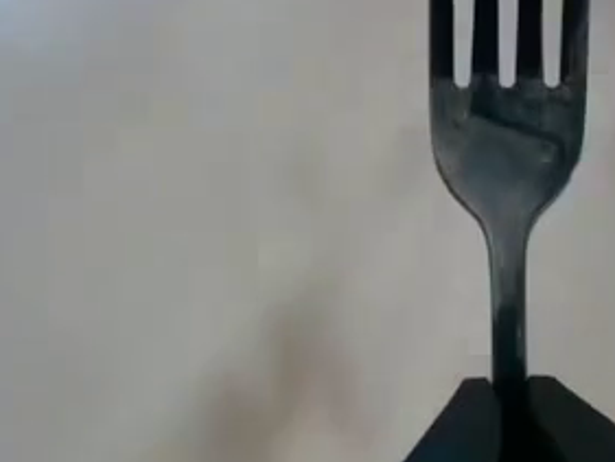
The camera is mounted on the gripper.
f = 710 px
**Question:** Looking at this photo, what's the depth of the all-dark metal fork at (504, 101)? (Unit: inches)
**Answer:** 4.0 inches from the camera.

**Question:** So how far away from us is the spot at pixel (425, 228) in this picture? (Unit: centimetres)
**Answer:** It's about 17.7 centimetres away.

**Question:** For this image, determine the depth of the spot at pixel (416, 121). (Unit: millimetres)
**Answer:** That's 191 millimetres.

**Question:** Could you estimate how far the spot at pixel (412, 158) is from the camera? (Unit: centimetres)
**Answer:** About 18.7 centimetres from the camera.

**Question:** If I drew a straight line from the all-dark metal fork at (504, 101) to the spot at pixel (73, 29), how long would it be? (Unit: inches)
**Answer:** Roughly 6.3 inches in a straight line.

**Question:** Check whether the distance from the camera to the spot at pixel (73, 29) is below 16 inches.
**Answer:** yes

